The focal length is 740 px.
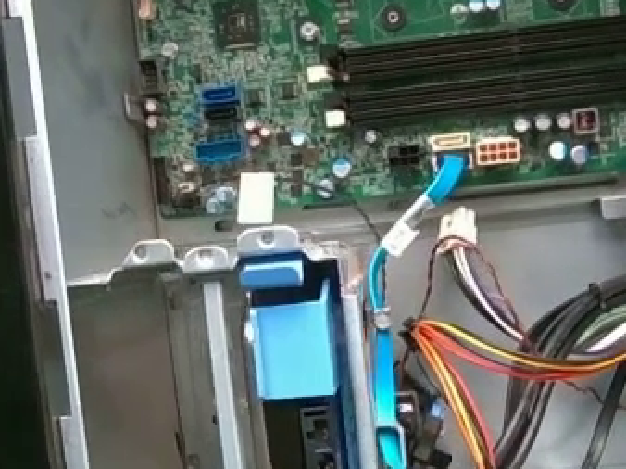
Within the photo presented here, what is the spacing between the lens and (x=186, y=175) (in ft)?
1.159

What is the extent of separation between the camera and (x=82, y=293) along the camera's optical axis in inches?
8.50

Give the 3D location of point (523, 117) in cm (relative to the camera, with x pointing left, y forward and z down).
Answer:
(-9.4, 32.6, -5.2)

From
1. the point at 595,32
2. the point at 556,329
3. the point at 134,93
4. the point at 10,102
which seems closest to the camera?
the point at 10,102

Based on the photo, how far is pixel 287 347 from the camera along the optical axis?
206 mm

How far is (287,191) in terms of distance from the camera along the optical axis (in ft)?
1.138

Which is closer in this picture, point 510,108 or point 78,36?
point 78,36

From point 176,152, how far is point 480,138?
0.143 metres

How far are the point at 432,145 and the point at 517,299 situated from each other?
0.284 feet

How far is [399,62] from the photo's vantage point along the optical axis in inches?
13.21

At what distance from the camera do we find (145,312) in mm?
338

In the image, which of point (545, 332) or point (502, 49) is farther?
point (502, 49)

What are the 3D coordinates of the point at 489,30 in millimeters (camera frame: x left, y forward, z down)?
(-81, 334, -92)

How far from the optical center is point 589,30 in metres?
0.326

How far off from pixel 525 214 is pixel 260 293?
185mm

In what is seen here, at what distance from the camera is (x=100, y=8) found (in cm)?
32.4

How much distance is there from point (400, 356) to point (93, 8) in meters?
0.207

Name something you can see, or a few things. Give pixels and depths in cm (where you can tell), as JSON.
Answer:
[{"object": "blue data cable", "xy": [384, 367]}, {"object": "disk", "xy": [293, 366], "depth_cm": 20.5}]
